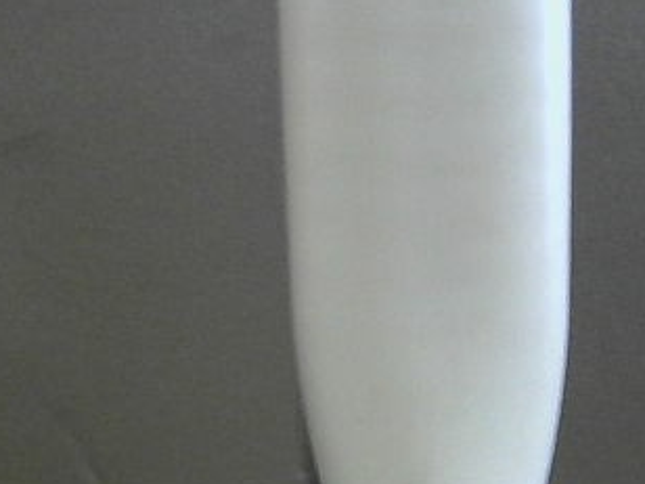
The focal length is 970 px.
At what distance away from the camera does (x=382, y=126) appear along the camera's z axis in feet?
0.382

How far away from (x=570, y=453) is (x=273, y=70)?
101 millimetres

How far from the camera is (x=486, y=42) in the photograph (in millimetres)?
118

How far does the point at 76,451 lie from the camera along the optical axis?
207 mm

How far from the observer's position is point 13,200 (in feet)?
0.678

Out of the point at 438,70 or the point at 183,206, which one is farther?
the point at 183,206

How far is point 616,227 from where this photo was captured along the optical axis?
0.199 meters

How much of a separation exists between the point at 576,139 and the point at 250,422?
0.090 m

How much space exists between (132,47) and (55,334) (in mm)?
63

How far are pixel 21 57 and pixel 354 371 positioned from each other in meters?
0.125

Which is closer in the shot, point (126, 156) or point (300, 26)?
point (300, 26)

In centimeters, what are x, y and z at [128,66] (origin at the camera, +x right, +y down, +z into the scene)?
(-4.0, -3.7, 20.4)

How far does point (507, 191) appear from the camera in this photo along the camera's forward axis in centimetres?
11.7

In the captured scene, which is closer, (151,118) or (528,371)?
(528,371)

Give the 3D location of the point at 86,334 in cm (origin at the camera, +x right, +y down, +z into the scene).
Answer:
(-5.0, 2.0, 20.6)

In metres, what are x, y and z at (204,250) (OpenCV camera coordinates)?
(-0.025, 0.002, 0.204)

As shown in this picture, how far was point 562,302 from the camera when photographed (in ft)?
0.413

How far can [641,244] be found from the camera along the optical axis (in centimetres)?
19.9

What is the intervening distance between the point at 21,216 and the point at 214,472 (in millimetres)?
68

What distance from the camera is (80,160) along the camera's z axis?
205 millimetres

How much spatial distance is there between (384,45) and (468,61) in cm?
1.0
